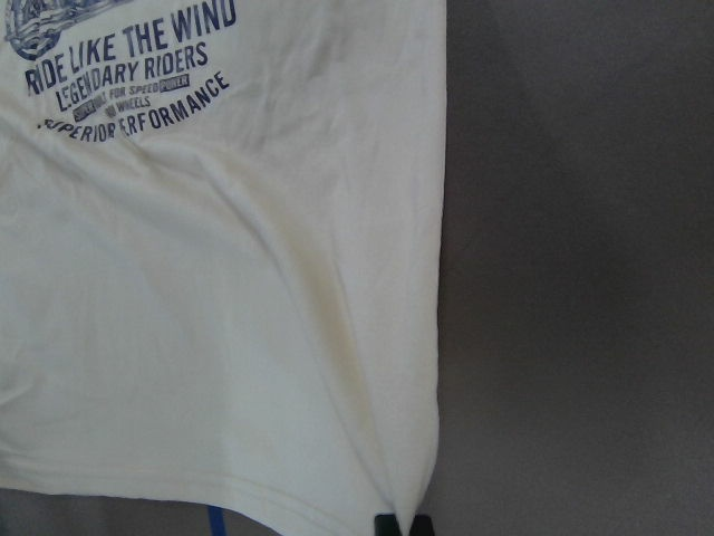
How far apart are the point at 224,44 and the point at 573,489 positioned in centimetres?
28.4

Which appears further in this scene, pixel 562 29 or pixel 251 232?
pixel 251 232

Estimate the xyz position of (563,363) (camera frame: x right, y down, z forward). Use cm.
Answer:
(9.4, 4.5, 23.6)

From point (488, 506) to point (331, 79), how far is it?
8.84 inches

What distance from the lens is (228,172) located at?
27.7 cm

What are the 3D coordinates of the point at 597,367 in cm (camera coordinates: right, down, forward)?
(10.8, 4.6, 23.2)

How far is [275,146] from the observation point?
0.271m

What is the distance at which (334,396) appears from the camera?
9.00 inches

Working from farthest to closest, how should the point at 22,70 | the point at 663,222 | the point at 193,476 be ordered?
1. the point at 22,70
2. the point at 193,476
3. the point at 663,222

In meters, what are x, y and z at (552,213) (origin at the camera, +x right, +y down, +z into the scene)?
(0.088, -0.024, 0.233)

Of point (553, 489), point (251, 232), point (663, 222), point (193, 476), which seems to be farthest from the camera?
point (193, 476)

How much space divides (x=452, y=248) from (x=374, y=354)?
66 mm

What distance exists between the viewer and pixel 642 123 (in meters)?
0.219

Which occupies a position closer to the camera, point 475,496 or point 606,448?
point 606,448

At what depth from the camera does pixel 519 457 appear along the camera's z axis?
24.6 centimetres

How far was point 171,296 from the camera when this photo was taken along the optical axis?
299 mm

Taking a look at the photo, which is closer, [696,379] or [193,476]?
[696,379]

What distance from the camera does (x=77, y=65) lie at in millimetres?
309

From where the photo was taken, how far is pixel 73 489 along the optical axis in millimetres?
331

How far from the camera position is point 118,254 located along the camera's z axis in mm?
309

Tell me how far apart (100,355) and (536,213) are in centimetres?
26.7

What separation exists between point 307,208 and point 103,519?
0.814 ft

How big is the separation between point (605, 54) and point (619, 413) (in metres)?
0.158
